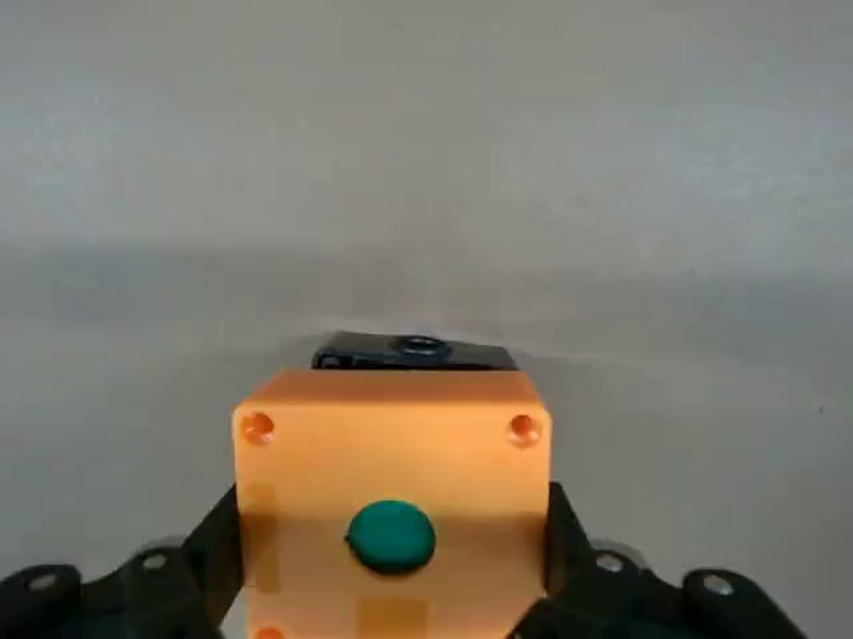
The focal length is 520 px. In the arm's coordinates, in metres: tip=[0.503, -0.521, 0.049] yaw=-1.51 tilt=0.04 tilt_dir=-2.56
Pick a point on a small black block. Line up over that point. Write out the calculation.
Small black block: at (415, 352)
Spot straight below the gripper: (401, 494)
Gap right in the image ≈ 0.004 m
Gap up in the image ≈ 0.037 m
Image right, in the arm's axes = (cos(yaw), sin(yaw)) = (cos(-1.51), sin(-1.51)) = (0.061, -0.998)
Image up, in the arm's axes = (-sin(yaw), cos(yaw)) = (0.998, 0.061)
Move = gap right × image right + gap up × image up = 0.004 × (0.061, -0.998) + 0.037 × (0.998, 0.061) = (0.037, -0.002) m
Target = tip + move = (0.503, -0.521) + (0.037, -0.002) = (0.540, -0.523) m
Distance to move = √(0.037² + (-0.002)²) = 0.037 m
Lined up before moving (within 0.02 m)? 0.037 ≥ 0.02, so no
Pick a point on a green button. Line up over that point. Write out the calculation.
Green button: at (389, 537)
Spot straight below the gripper: (401, 494)
Gap right in the image ≈ -0.001 m
Gap up in the image ≈ 0.005 m, ignoring height (the point only appears below the landing spot because of the viewpoint)
Image right, in the arm's axes = (cos(yaw), sin(yaw)) = (cos(-1.51), sin(-1.51)) = (0.061, -0.998)
Image up, in the arm's axes = (-sin(yaw), cos(yaw)) = (0.998, 0.061)
Move = gap right × image right + gap up × image up = -0.001 × (0.061, -0.998) + 0.005 × (0.998, 0.061) = (0.005, 0.001) m
Target = tip + move = (0.503, -0.521) + (0.005, 0.001) = (0.508, -0.520) m
Distance to move = √(0.005² + 0.001²) = 0.005 m
Lined up before moving (within 0.02 m)? 0.005 < 0.02, so yes
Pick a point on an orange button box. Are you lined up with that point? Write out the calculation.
Orange button box: at (389, 446)
Spot straight below the gripper: (401, 494)
Gap right in the image ≈ 0.000 m
Gap up in the image ≈ 0.027 m
Image right, in the arm's axes = (cos(yaw), sin(yaw)) = (cos(-1.51), sin(-1.51)) = (0.061, -0.998)
Image up, in the arm's axes = (-sin(yaw), cos(yaw)) = (0.998, 0.061)
Move = gap right × image right + gap up × image up = 0.000 × (0.061, -0.998) + 0.027 × (0.998, 0.061) = (0.027, 0.002) m
Target = tip + move = (0.503, -0.521) + (0.027, 0.002) = (0.530, -0.519) m
Distance to move = √(0.027² + 0.002²) = 0.027 m
Lined up (within 0.02 m)? 0.027 ≥ 0.02, so no
